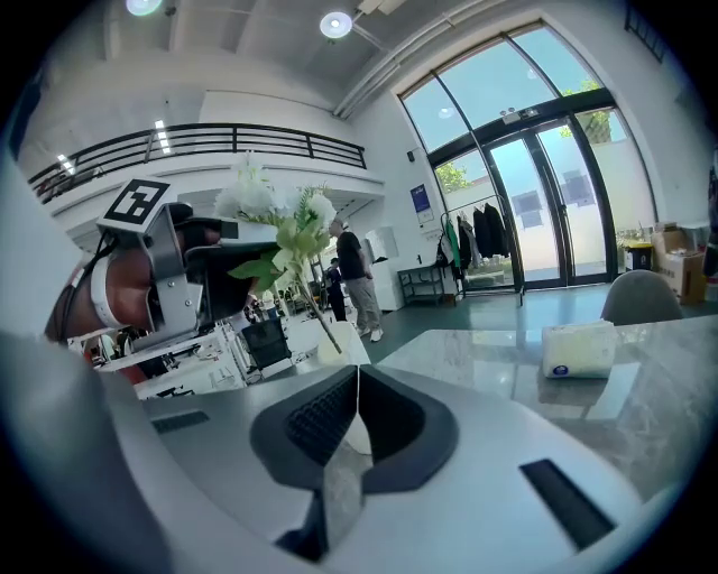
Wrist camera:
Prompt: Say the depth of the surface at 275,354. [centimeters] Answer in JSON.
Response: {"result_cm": 203.3}

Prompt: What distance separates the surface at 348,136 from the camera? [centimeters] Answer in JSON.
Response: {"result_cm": 331.8}

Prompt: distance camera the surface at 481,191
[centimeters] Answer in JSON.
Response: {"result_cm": 227.2}

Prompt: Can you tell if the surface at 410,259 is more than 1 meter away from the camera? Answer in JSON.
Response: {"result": true}

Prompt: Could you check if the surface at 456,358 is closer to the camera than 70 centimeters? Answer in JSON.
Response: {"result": true}

